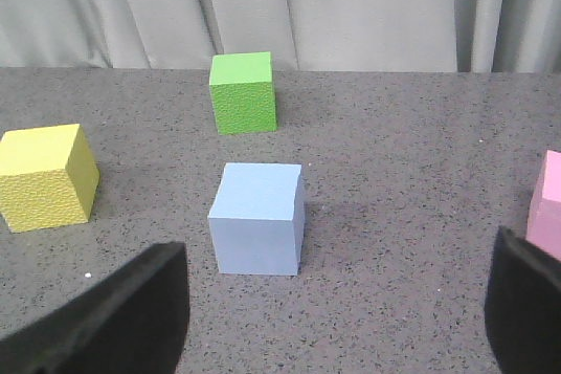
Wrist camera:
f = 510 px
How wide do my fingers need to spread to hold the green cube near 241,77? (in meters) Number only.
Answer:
0.061
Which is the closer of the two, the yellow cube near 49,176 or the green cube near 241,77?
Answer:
yellow cube
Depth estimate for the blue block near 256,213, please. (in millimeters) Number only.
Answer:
356
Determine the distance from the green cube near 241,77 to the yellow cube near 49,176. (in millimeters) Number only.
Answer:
191
